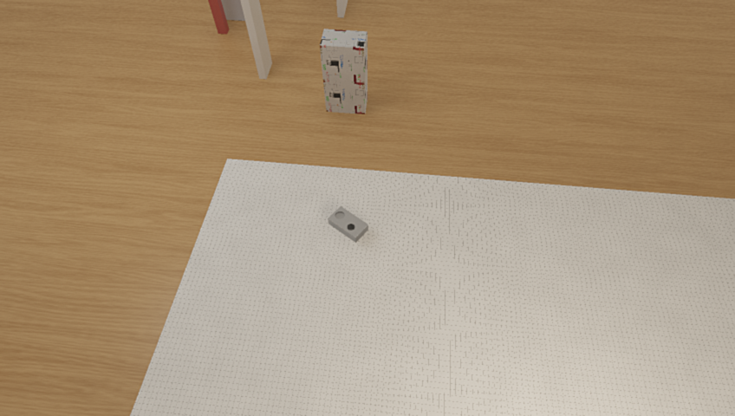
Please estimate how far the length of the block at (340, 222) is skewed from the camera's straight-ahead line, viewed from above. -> 51 deg
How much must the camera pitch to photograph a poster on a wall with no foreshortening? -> 55 deg
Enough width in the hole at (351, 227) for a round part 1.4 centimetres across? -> yes
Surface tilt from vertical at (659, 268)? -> 90 deg
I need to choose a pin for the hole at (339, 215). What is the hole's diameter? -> 2.3 centimetres
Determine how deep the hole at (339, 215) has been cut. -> 0.6 centimetres
